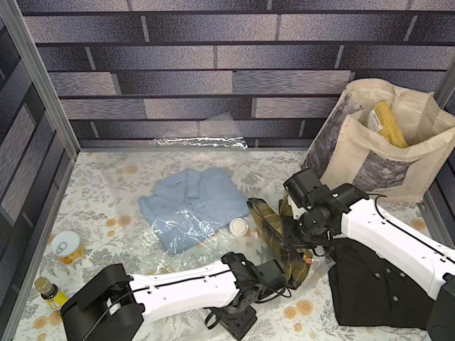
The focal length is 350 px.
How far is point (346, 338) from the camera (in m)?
0.843
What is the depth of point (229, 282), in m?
0.569
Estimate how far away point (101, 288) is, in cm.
47.2
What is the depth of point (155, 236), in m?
1.001
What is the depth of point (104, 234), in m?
1.026
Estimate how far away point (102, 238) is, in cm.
101.3
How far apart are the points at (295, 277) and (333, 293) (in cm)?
15.6
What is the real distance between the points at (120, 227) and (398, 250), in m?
0.764
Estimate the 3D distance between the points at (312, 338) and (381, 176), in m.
0.451
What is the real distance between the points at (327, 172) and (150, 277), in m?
0.668
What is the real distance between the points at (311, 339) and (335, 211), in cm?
40.5
